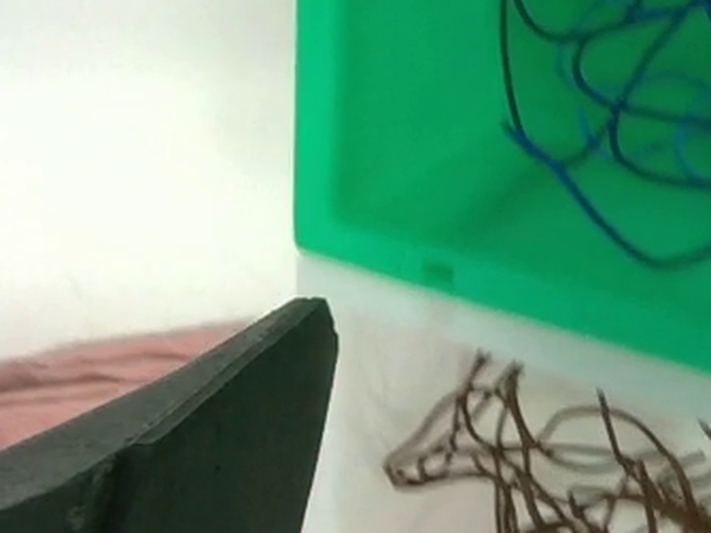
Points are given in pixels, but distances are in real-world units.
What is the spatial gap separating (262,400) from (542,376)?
0.153m

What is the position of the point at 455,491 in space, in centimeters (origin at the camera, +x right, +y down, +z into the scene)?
(2.8, 6.2, 25.8)

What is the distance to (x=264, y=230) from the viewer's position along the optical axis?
0.319 m

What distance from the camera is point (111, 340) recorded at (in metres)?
0.382

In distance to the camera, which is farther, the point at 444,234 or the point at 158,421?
the point at 444,234

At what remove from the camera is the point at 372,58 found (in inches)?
7.28

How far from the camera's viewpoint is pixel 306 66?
18.4 cm

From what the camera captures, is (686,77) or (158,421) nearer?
(158,421)

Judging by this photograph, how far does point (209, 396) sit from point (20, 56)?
273 mm

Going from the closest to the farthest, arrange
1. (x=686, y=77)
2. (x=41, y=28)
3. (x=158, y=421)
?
(x=158, y=421) → (x=686, y=77) → (x=41, y=28)

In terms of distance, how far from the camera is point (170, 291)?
13.99 inches

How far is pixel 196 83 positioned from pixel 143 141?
0.113 ft

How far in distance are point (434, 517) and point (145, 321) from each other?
155 millimetres

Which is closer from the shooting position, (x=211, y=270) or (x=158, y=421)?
(x=158, y=421)

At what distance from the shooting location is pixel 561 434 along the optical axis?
26.5cm

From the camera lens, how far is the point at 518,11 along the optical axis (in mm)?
221

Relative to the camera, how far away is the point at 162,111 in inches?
12.67

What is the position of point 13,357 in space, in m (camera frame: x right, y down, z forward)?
(-0.134, 0.036, 0.421)

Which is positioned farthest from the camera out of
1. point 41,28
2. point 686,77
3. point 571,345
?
point 41,28

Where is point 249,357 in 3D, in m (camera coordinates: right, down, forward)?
(-0.012, 0.011, 0.120)

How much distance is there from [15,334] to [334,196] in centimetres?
26.0

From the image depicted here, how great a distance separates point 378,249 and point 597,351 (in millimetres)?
49

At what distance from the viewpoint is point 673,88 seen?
21.8cm
